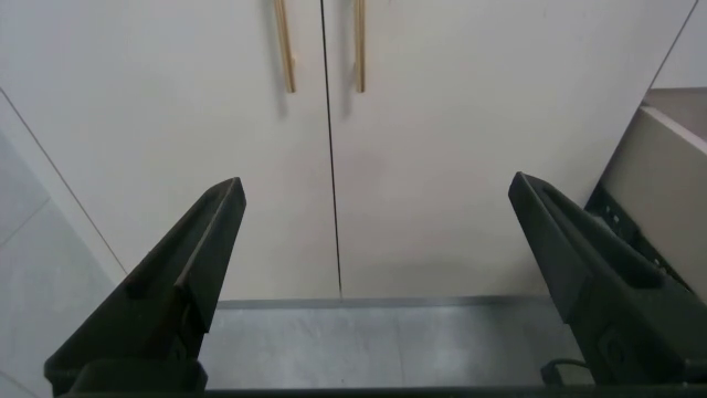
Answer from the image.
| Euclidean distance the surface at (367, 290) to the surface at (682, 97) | 51 centimetres. |
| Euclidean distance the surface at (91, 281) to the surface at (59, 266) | 7 centimetres. |
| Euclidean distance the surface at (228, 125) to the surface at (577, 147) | 43 centimetres. |
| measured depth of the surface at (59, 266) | 53 centimetres. |
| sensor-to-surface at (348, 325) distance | 72 centimetres. |
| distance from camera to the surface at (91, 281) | 59 centimetres. |
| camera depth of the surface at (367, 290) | 64 centimetres. |
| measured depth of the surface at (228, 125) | 42 centimetres. |
